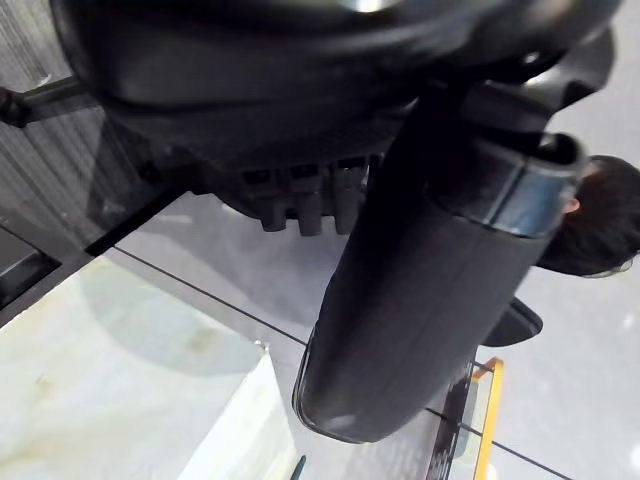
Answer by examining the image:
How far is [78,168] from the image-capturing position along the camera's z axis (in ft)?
2.202

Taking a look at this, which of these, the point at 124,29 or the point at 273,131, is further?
the point at 273,131

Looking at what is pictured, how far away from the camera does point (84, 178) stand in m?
0.688

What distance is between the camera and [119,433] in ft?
0.470

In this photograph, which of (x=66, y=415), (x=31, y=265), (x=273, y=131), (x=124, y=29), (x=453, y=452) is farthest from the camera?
(x=453, y=452)

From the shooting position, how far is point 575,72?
0.155 ft

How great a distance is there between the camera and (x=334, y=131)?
65 millimetres

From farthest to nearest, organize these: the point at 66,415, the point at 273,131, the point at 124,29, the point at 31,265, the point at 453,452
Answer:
the point at 453,452 → the point at 31,265 → the point at 66,415 → the point at 273,131 → the point at 124,29

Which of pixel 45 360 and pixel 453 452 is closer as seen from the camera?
pixel 45 360

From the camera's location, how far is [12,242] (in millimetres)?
209

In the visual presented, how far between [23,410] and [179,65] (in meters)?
0.194

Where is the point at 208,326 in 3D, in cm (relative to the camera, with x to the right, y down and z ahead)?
(-7.7, 4.5, 18.4)

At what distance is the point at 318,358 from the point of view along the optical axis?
7.3 cm

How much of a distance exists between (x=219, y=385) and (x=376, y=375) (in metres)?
0.128

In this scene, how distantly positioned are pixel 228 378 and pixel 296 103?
0.512 feet

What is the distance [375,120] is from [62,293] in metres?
0.227

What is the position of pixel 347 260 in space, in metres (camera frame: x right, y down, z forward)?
(0.003, 0.002, 0.063)

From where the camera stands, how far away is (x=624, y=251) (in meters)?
0.468

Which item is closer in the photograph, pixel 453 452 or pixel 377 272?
pixel 377 272

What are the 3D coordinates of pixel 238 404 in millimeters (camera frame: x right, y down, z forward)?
(-55, 86, 170)

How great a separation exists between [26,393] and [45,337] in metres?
0.032

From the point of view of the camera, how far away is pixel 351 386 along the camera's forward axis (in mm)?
70

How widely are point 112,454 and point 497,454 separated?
1.919 feet
